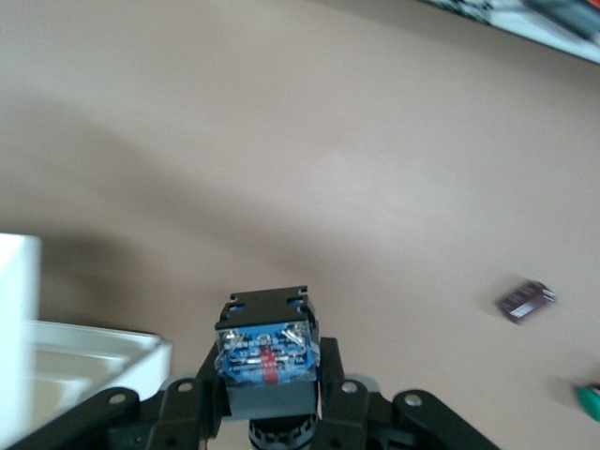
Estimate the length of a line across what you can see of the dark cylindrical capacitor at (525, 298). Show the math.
Actual span ≈ 3.4 cm
Edge pixels: (519, 288), (534, 313)
Span in pixels = √((534 - 519)² + (313 - 288)²) = 29 px
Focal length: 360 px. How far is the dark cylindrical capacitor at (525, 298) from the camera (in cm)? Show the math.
Distance from the camera = focal length × actual span / span in pixels = 360 × 3.4 / 29 = 42.2 cm
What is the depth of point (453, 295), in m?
0.448
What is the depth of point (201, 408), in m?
0.108
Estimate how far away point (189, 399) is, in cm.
11.1
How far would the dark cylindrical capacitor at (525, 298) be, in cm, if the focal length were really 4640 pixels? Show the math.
Distance from the camera = focal length × actual span / span in pixels = 4640 × 3.4 / 29 = 544.0 cm
